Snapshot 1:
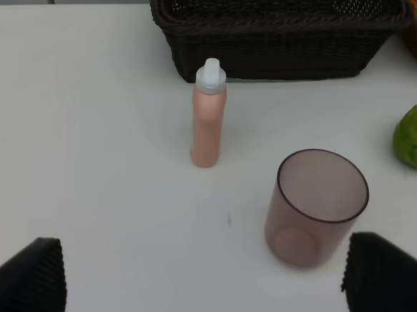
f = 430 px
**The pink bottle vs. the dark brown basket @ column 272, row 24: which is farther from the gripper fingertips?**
dark brown basket

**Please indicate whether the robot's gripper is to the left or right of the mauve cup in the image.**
left

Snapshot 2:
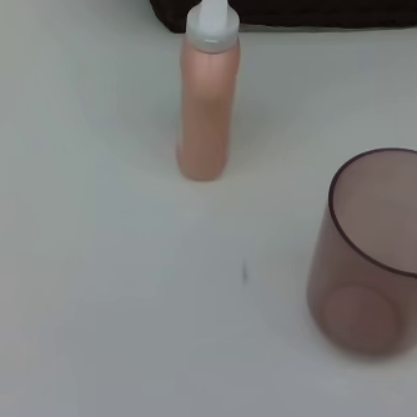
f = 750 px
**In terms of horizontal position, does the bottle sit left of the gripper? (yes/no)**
No

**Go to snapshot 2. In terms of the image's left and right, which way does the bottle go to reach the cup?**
right

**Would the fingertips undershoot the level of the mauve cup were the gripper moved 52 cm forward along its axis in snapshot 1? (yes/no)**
No

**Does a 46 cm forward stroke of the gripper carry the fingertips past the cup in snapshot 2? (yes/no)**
Yes

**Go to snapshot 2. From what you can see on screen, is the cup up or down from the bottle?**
down

